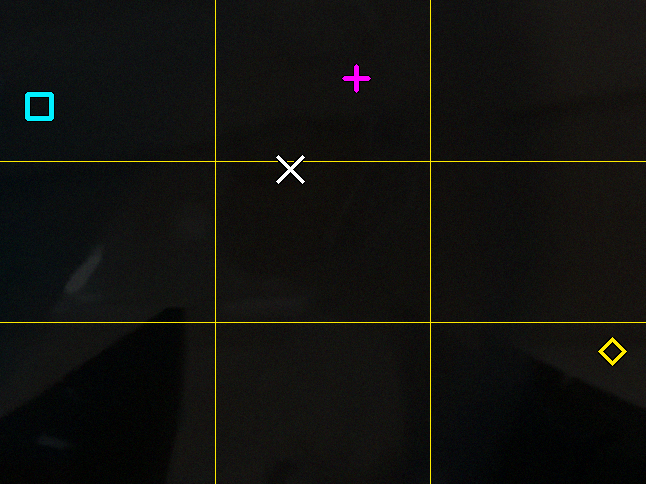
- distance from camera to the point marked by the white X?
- 13.9 centimeters.
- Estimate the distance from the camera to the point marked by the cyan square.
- 14.9 centimeters.
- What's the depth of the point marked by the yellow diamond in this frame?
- 13.5 centimeters.
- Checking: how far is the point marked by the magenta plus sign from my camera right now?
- 13.3 centimeters.
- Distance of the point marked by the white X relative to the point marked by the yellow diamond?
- 8.4 centimeters.
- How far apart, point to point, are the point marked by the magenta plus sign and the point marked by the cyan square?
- 8.8 centimeters.
